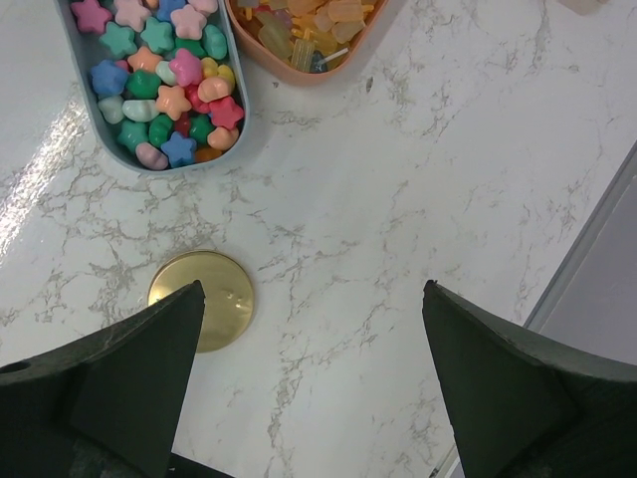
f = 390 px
distance from fingertips to the gold lid?
1) 4.9 inches
2) 7.1 inches
2

Looking at the image, does the pastel tray located at column 87, row 50 sit to the right of the end effector?
1) Yes
2) No
2

In this picture, how far from the camera is the pastel tray located at column 87, row 50?
1) 10.2 inches
2) 53.9 inches
3) 17.8 inches
4) 31.0 inches
1

